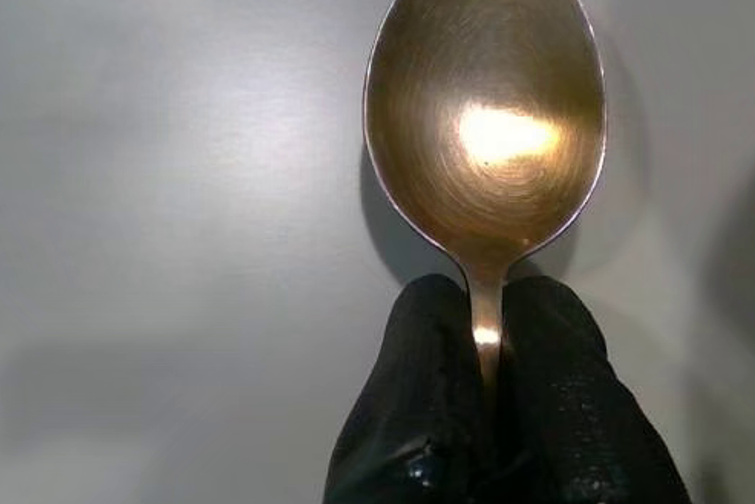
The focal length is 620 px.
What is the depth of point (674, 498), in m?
0.060
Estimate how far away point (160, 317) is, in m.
0.114
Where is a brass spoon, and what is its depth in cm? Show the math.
Location: (483, 78)
Edges: (390, 201), (604, 89)
Span in the image = √((604 − 390)² + (201 − 89)²) = 242 px
True span ≈ 4.3 cm
Depth = focal length × true span / span in the image = 620 × 4.3 / 242 = 11.0 cm
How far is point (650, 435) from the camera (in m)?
0.067
